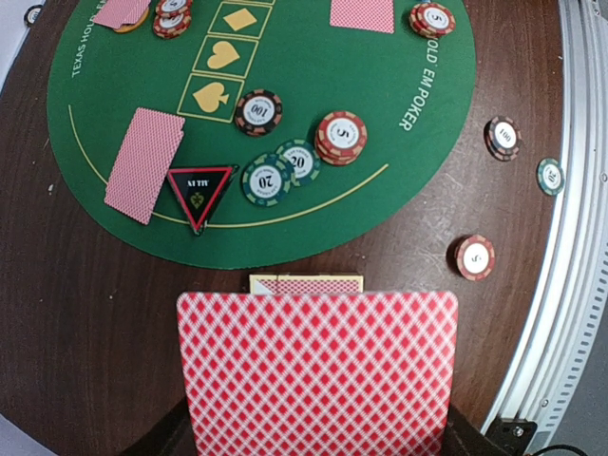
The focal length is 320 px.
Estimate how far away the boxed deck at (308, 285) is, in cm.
25.5
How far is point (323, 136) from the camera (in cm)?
25.0
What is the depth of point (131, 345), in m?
0.270
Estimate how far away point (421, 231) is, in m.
0.271
